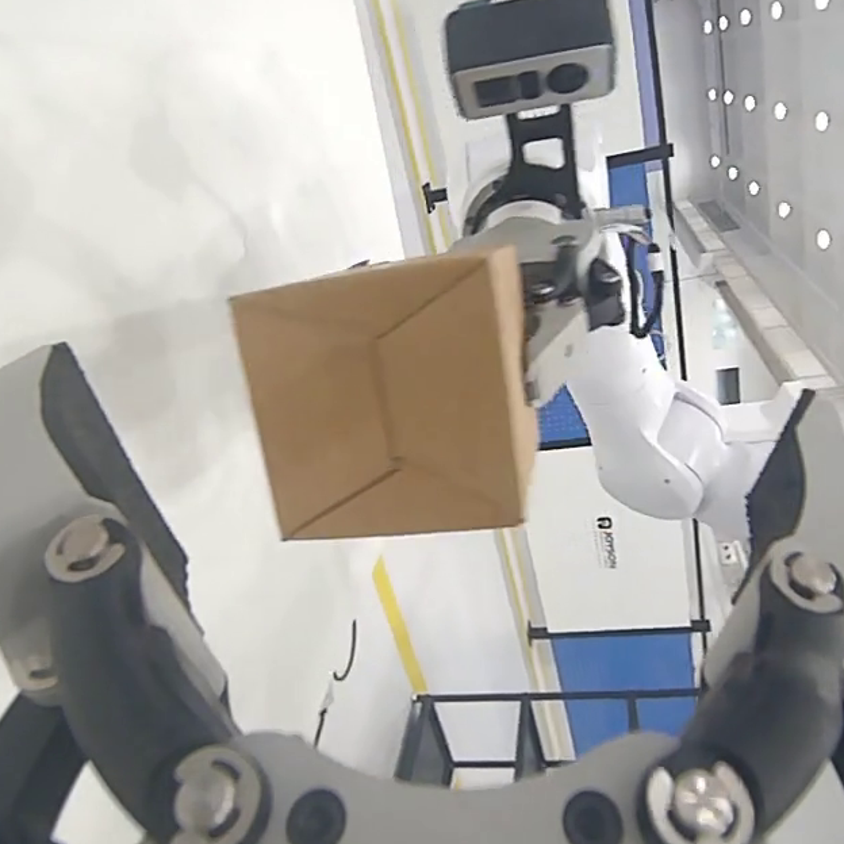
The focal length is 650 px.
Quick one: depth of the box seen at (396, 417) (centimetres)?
Around 19.6 cm.
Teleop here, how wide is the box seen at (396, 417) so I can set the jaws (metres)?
I'd estimate 0.085 m.
